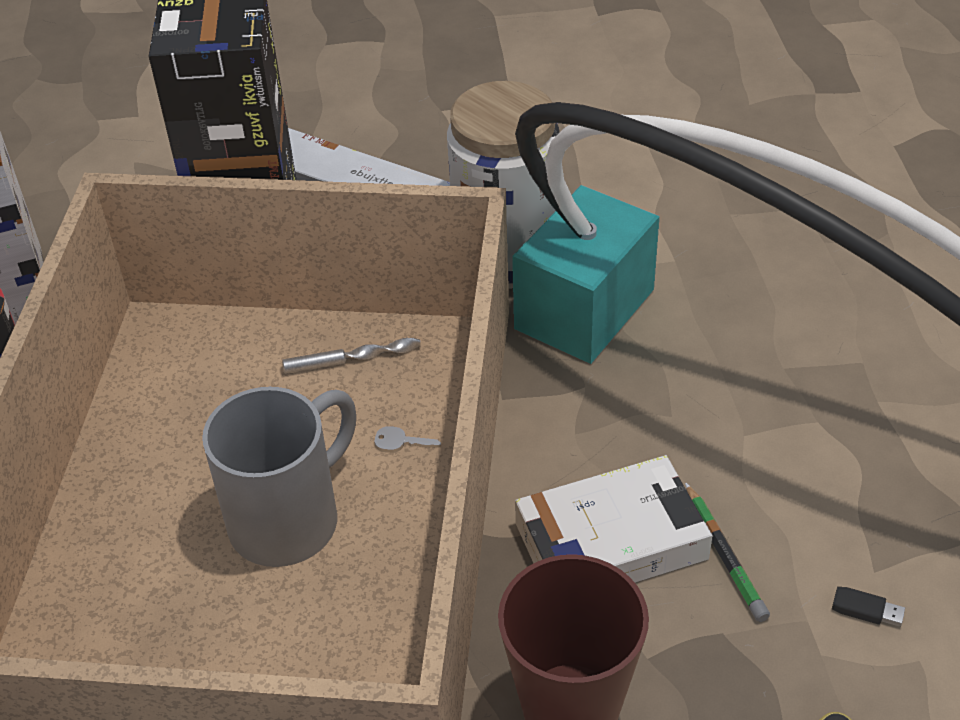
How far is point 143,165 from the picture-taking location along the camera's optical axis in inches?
47.16

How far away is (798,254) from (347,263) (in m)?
0.350

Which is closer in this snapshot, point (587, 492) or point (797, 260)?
point (587, 492)

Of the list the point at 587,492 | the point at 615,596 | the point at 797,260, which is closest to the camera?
the point at 615,596

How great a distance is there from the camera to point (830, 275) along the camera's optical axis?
107.7cm

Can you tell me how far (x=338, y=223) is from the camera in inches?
39.37

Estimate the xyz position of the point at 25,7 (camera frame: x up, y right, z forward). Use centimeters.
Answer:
(34.3, -44.2, 137.3)

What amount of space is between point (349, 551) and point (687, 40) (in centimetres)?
63.1

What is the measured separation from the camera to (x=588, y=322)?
0.991 meters

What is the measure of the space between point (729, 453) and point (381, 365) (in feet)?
0.841

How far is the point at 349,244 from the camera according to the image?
1014mm

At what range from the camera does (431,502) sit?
0.937 metres

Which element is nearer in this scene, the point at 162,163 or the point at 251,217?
the point at 251,217

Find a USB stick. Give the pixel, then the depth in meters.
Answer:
(867,607), 0.863 meters

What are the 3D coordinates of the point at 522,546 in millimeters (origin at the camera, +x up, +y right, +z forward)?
(-121, 27, 914)

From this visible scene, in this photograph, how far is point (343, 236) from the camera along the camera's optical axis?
1.008 meters

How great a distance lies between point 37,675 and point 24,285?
40.0cm

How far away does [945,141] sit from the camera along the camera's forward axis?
1.183 metres

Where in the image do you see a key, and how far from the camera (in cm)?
[399,439], 97.1 cm
